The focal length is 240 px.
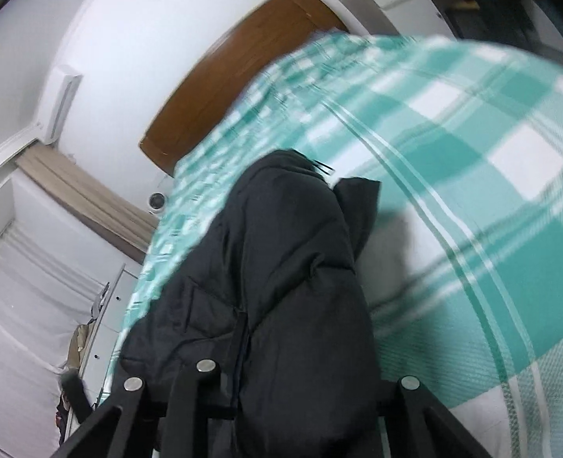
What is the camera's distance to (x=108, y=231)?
186.9cm

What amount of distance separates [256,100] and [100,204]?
1822 mm

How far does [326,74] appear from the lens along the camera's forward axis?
819mm

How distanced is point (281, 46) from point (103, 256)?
2322 millimetres

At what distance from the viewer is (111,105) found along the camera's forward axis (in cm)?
152.1

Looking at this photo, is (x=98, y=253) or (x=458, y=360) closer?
(x=458, y=360)

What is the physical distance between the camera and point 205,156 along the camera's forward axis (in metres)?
1.396

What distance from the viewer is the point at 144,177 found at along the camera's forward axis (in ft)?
6.493

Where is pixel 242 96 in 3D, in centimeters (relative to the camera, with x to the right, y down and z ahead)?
(-23.0, -83.6, 133.8)

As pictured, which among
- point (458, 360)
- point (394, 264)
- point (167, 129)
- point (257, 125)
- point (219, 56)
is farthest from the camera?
point (167, 129)

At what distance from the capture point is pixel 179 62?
1385 mm

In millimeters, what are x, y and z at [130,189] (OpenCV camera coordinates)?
(-1494, -431, 2058)

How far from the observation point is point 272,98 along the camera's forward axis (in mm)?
1150

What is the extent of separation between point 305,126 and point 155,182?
6.355 ft

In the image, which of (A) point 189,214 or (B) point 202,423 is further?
(A) point 189,214

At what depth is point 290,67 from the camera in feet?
3.627

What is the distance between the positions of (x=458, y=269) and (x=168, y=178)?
2.245m

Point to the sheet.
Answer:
(471, 179)
